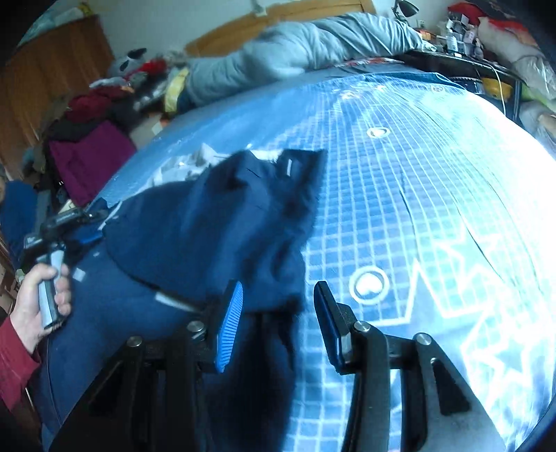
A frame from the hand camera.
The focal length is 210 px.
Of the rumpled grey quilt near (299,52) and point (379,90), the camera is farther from the rumpled grey quilt near (299,52).
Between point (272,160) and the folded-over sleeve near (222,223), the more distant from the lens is point (272,160).
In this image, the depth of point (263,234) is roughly 7.8 in.
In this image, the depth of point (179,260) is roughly 7.7 in.
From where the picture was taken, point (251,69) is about 29.9 in away.
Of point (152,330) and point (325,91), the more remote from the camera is point (325,91).
